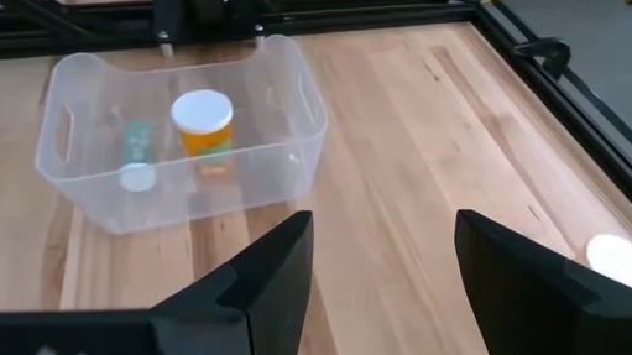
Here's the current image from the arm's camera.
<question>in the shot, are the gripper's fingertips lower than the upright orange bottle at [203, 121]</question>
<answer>Yes.</answer>
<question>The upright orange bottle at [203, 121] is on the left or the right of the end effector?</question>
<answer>Left, judging by the image.</answer>
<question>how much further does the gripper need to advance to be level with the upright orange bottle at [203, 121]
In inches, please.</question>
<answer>7.6 in or so.</answer>
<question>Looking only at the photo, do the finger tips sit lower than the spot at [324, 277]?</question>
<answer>No.</answer>
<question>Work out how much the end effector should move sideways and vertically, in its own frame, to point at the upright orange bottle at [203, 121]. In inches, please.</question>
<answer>Shift 4.9 in to the left and 1.0 in down.</answer>
